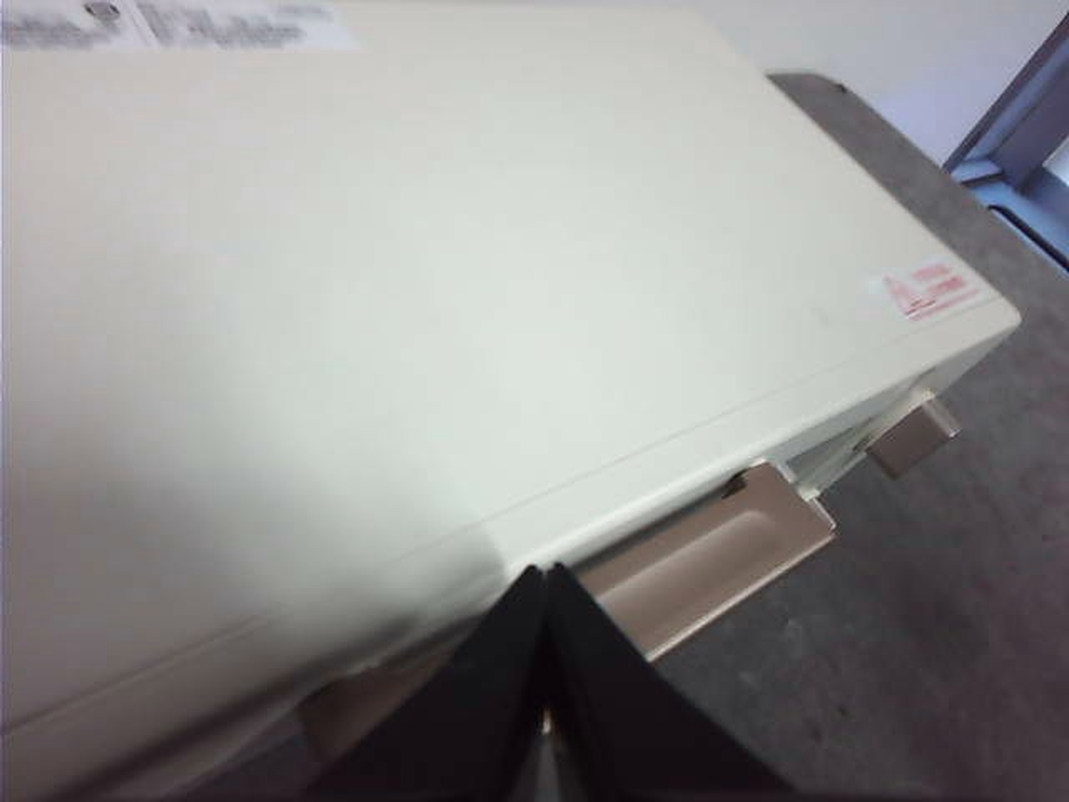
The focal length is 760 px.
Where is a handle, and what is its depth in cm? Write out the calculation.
Pixel: (719, 560)
Opposite edges: (682, 515), (739, 600)
Apparent size = sqrt((739 - 682)^2 + (600 - 515)^2) = 102 px
True size: about 2.4 cm
Depth = focal length * true size / apparent size = 760 * 2.4 / 102 = 17.9 cm
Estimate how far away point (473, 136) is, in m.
0.247
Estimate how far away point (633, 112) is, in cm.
28.8
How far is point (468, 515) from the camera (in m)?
0.159
